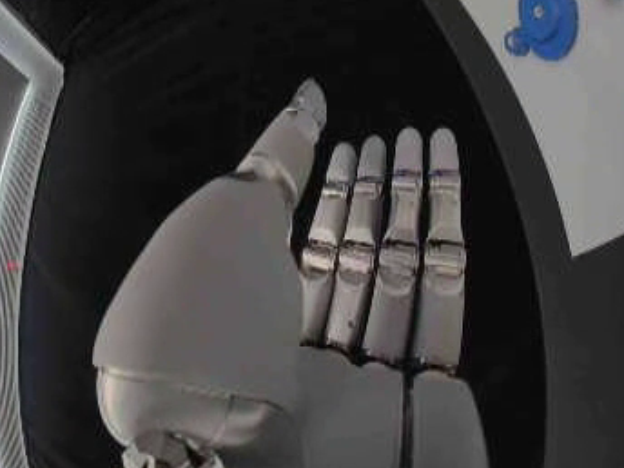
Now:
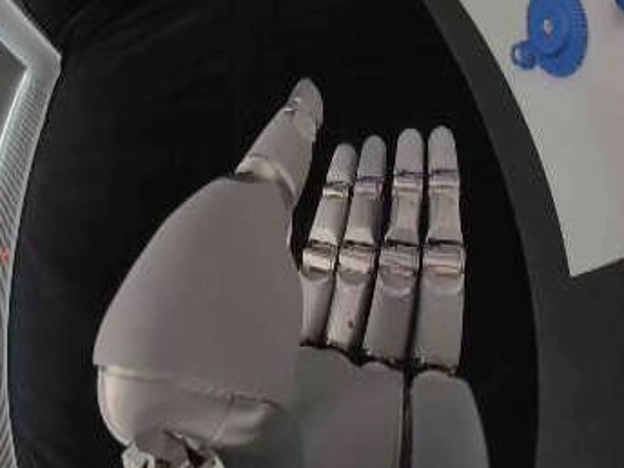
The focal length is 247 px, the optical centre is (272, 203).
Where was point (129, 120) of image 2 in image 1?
[133, 128]
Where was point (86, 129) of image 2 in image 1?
[90, 138]
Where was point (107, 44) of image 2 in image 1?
[109, 53]
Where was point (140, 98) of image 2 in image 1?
[143, 106]
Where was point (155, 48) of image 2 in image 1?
[156, 55]
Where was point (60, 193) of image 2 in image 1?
[67, 202]
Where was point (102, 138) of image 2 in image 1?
[107, 147]
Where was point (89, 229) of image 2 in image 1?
[96, 237]
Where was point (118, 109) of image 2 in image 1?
[122, 117]
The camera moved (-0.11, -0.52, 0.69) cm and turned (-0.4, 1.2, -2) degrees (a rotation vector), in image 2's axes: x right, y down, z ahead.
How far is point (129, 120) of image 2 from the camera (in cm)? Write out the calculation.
Match in image 1: (133, 128)
Lens distortion: too large to triangulate
Depth by eye: about 102.0 cm
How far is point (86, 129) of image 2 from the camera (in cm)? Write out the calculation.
Match in image 1: (90, 138)
Lens distortion: too large to triangulate
Depth by eye: about 112.0 cm
